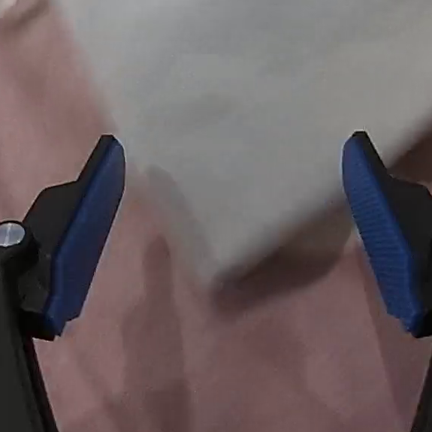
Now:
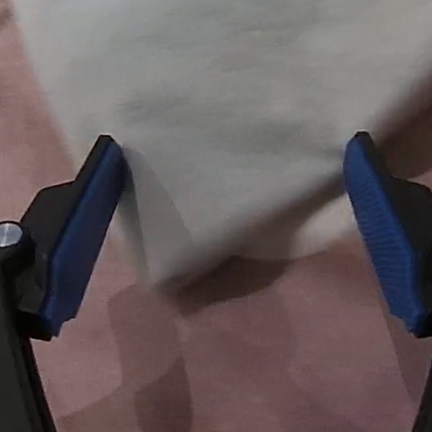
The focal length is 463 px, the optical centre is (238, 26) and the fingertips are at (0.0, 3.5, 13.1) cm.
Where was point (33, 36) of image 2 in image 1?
[72, 31]
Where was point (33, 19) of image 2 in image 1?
[72, 13]
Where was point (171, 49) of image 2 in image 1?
[207, 53]
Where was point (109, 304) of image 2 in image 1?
[125, 303]
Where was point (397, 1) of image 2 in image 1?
[424, 24]
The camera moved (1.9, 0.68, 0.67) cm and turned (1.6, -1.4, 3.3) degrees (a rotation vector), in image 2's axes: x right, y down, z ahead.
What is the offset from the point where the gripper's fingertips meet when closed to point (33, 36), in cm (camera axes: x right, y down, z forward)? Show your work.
Same point in image 1: (72, 31)
Lens distortion: too large to triangulate
Depth ≈ 14.9 cm
Right of the camera ≈ -7.1 cm
Down from the camera ≈ 0.4 cm
Offset = (right, down, depth) - fingertips = (-7.1, 0.4, 14.9) - (0.0, 3.5, 13.1) = (-7.1, -3.1, 1.8) cm
Would the fingertips close on that exact spot? no
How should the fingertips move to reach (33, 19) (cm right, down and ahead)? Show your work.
Same point in image 1: (72, 13)
Lens distortion: too large to triangulate
Depth ≈ 15.4 cm
Right of the camera ≈ -7.3 cm
Down from the camera ≈ -0.2 cm
Offset = (right, down, depth) - fingertips = (-7.3, -0.2, 15.4) - (0.0, 3.5, 13.1) = (-7.3, -3.7, 2.3) cm
Would the fingertips close on that exact spot? no
